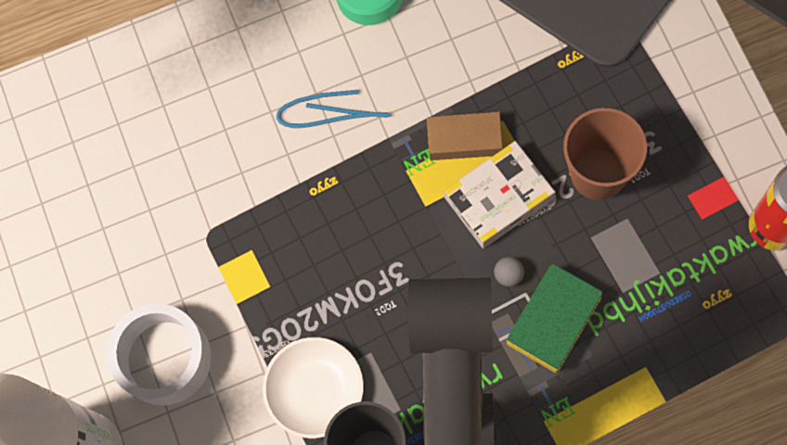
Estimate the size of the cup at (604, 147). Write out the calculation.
Real size ≈ 8.5 cm
Endpoints: (571, 180), (633, 119)
Size in the image = √((633 - 571)² + (180 - 119)²) = 87 px
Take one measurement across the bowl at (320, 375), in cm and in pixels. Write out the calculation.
Real size ≈ 9.8 cm
Endpoints: (274, 419), (346, 351)
Size in the image = √((346 - 274)² + (419 - 351)²) = 99 px
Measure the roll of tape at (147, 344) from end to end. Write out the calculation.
Real size ≈ 10.3 cm
Endpoints: (121, 318), (195, 392)
Size in the image = √((195 - 121)² + (392 - 318)²) = 105 px
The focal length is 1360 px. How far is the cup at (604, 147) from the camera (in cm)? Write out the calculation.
Distance from the camera = focal length · real size / size in the image = 1360 · 8.5 / 87 = 132.9 cm
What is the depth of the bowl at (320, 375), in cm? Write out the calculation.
Distance from the camera = focal length · real size / size in the image = 1360 · 9.8 / 99 = 134.6 cm
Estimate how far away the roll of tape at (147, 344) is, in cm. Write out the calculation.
Distance from the camera = focal length · real size / size in the image = 1360 · 10.3 / 105 = 133.4 cm
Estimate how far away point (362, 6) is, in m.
1.440
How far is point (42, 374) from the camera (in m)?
1.394
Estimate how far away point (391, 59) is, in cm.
145.9
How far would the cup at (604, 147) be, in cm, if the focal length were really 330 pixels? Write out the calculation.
Distance from the camera = focal length · real size / size in the image = 330 · 8.5 / 87 = 32.2 cm
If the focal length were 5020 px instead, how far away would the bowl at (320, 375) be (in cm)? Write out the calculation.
Distance from the camera = focal length · real size / size in the image = 5020 · 9.8 / 99 = 496.9 cm
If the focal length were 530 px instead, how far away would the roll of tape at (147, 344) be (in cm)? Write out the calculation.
Distance from the camera = focal length · real size / size in the image = 530 · 10.3 / 105 = 52.0 cm
